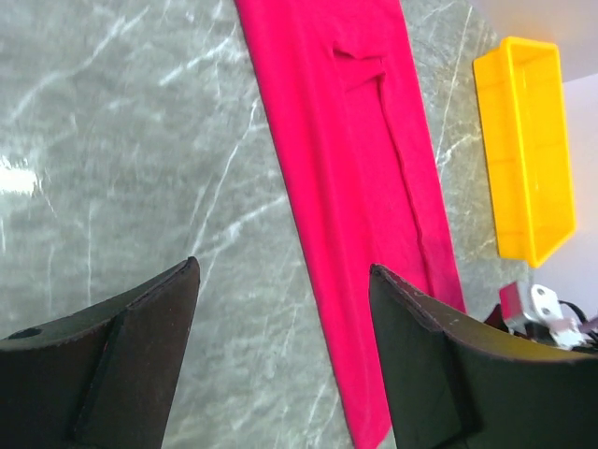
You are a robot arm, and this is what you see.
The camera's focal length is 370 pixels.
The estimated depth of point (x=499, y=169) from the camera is 0.61 metres.
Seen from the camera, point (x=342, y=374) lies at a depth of 0.39 metres.
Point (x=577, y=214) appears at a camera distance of 0.75 metres.
